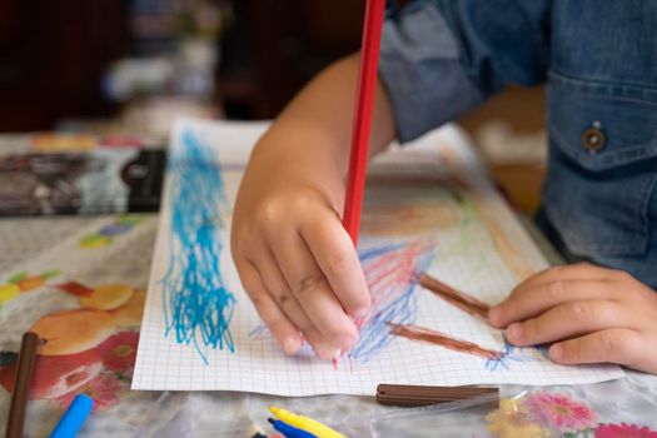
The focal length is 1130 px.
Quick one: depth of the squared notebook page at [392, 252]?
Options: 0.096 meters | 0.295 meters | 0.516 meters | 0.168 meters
0.516 meters
